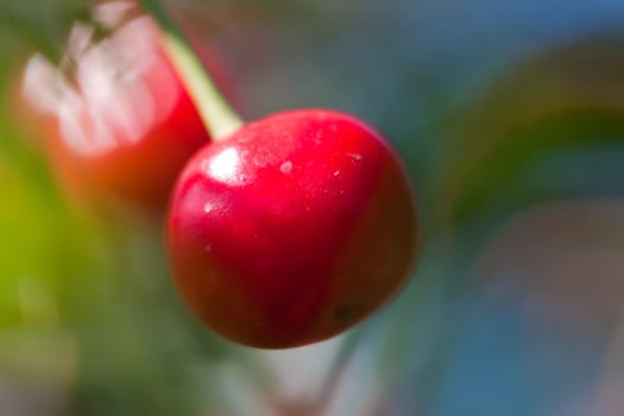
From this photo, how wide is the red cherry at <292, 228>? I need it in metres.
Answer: 0.020 m.
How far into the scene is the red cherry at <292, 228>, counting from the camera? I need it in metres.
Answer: 0.092 m.
